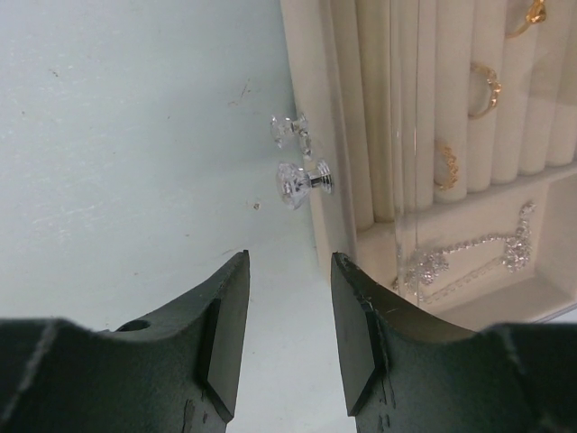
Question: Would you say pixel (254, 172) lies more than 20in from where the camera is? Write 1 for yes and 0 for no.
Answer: 0

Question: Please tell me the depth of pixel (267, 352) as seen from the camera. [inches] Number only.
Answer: 11.1

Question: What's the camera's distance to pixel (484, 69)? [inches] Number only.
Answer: 7.0

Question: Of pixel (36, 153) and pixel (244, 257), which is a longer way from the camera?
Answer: pixel (36, 153)

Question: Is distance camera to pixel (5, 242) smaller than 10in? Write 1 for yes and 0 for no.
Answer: 1

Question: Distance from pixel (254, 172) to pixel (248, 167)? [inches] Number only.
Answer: 0.2

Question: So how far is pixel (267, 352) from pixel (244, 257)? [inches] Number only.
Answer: 6.7

